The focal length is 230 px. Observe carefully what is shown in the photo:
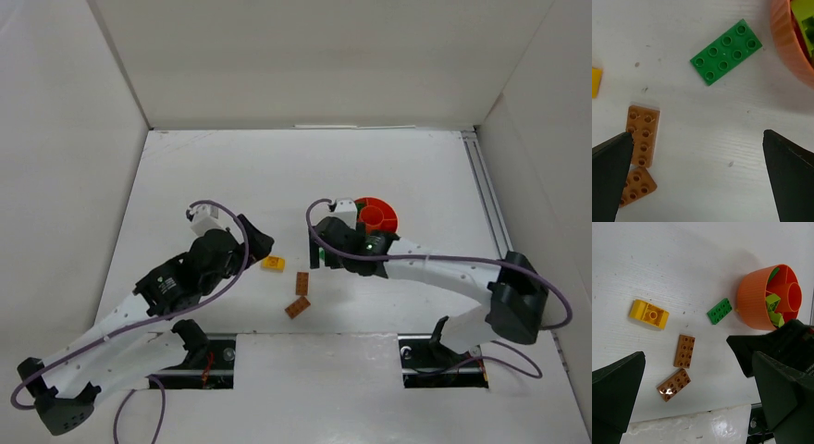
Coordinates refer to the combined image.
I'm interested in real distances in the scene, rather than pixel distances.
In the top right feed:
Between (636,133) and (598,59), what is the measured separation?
88 millimetres

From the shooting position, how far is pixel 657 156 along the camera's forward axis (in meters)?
0.258

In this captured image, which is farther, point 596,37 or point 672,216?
point 672,216

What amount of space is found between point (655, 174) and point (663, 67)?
0.120 metres

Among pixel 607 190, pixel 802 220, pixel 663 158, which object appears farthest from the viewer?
pixel 663 158

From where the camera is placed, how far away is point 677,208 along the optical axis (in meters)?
0.268

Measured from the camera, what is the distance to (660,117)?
0.248 meters

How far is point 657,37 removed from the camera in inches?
9.08

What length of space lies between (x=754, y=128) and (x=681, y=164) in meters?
0.089

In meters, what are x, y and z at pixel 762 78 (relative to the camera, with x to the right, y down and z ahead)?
(0.059, -0.032, 0.227)

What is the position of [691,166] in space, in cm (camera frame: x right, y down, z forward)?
(-1.3, 6.0, 25.5)

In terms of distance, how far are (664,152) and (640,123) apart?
4.2 cm

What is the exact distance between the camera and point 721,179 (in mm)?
254

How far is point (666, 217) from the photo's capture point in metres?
0.273

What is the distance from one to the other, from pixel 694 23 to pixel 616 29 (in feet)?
0.263

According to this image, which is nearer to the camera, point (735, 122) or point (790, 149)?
point (790, 149)

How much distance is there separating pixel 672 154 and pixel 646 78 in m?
0.087

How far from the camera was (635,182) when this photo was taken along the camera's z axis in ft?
0.838

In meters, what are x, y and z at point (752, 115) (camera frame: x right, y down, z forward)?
(0.050, 0.005, 0.235)

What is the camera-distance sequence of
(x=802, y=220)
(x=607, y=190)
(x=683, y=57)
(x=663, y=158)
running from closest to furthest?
(x=802, y=220) → (x=607, y=190) → (x=683, y=57) → (x=663, y=158)

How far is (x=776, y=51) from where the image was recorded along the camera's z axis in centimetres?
21.9

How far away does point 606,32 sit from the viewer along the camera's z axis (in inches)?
9.29
